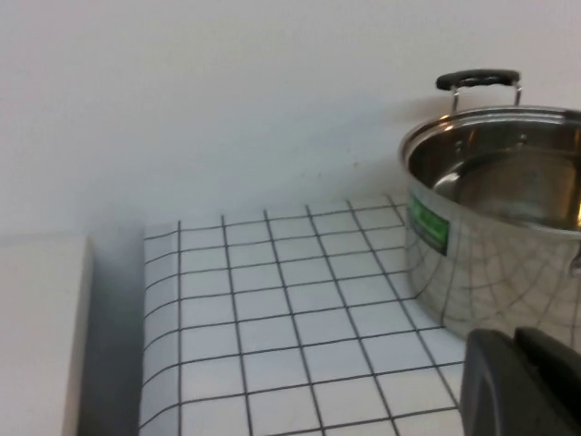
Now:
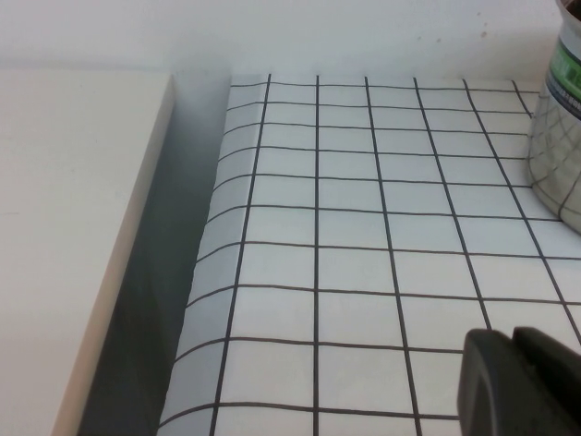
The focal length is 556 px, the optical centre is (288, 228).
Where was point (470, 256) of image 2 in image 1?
[378, 376]
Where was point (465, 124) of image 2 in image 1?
[354, 245]
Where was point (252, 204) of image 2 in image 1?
[183, 361]
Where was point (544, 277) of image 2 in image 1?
[440, 385]
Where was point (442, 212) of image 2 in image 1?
[349, 337]
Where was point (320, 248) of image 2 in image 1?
[249, 395]
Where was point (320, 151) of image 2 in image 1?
[236, 293]
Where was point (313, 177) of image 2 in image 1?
[233, 322]
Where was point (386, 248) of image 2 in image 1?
[306, 382]
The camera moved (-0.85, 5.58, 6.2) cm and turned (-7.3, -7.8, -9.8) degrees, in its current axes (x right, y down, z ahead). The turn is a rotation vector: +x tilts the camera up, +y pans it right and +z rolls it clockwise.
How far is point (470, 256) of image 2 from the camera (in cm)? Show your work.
In image 1: (378, 376)
Lens distortion: small
Without the rotation = (378, 376) rotated by (7.3, 7.8, 9.8) degrees = (433, 325)
Parallax in y = 325 - 256 = 69 px
Pixels from centre = 325 - 228 = 97 px
Depth = (focal length * move down - pixels from centre * move ahead) / parallax = (556 * 5.58 - 97 * 6.2) / 69 = (3102.48 - 601.4) / 69 = 2501.08 / 69 = 36.2 cm
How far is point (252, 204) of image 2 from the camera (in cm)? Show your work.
In image 1: (183, 361)
Lens distortion: small
Without the rotation = (183, 361) rotated by (7.3, 7.8, 9.8) degrees = (247, 274)
Parallax in y = 274 - 204 = 70 px
Pixels from centre = 274 - 228 = 46 px
Depth = (focal length * move down - pixels from centre * move ahead) / parallax = (556 * 5.58 - 46 * 6.2) / 70 = (3102.48 - 285.2) / 70 = 2817.28 / 70 = 40.2 cm
